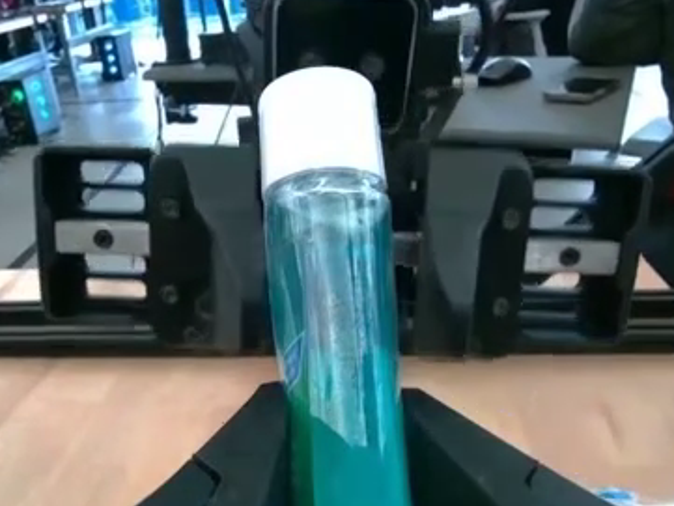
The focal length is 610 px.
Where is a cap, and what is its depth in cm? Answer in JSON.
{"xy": [318, 116], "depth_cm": 10.7}
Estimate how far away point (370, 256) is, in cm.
10.0
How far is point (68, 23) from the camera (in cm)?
503.8
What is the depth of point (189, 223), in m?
0.169
